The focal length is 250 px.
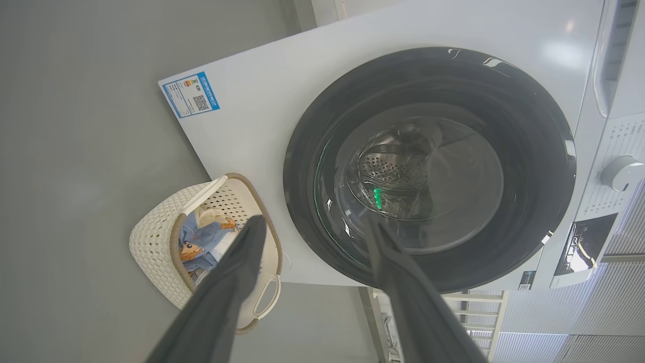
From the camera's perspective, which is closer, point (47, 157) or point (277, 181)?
point (47, 157)

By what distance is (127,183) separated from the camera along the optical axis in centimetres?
41.0

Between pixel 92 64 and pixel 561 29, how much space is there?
0.66m

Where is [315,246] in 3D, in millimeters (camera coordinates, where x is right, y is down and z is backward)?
(-14, 152, -535)

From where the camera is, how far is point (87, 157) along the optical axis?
14.10 inches

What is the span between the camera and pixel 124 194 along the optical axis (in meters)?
0.40

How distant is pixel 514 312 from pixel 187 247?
7.006 feet

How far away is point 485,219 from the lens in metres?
0.44

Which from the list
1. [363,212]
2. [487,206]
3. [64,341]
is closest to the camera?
[64,341]

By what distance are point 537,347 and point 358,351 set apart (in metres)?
1.37

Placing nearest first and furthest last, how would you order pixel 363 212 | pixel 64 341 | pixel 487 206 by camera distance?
pixel 64 341
pixel 487 206
pixel 363 212

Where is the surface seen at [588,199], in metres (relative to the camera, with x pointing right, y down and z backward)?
(0.438, 0.038, -0.389)

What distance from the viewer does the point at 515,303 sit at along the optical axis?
5.274 ft

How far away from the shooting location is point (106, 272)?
1.198ft

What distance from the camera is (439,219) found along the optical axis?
50.1 centimetres

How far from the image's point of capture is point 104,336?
1.147 ft

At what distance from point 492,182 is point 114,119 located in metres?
0.64

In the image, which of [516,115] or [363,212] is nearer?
[516,115]

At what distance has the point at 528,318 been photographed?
5.386ft

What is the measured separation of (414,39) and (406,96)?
0.07 m

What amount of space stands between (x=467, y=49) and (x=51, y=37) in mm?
562

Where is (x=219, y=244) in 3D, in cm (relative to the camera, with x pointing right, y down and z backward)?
(-19.3, 13.0, -46.6)

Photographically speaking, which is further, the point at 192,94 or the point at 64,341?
the point at 192,94
